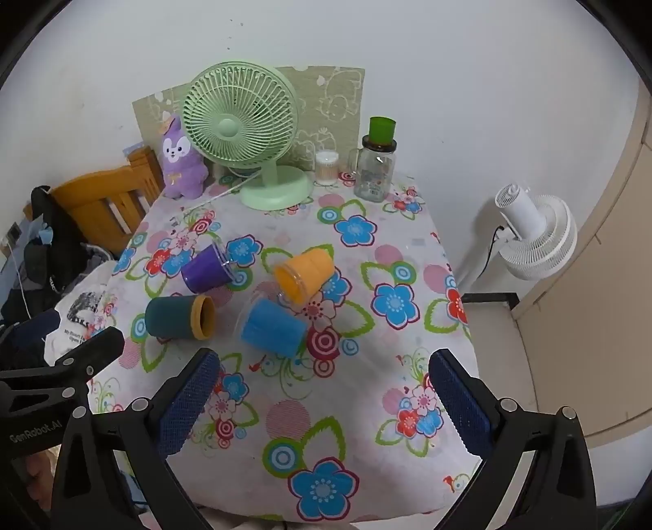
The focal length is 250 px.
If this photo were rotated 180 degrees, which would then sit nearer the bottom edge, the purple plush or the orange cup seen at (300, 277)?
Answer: the purple plush
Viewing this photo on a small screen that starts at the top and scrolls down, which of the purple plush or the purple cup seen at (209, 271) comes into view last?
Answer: the purple cup
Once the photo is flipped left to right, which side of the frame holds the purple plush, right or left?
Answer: right
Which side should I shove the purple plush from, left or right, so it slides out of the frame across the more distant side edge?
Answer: left
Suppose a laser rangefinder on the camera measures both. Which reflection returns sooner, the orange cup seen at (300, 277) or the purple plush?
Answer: the orange cup
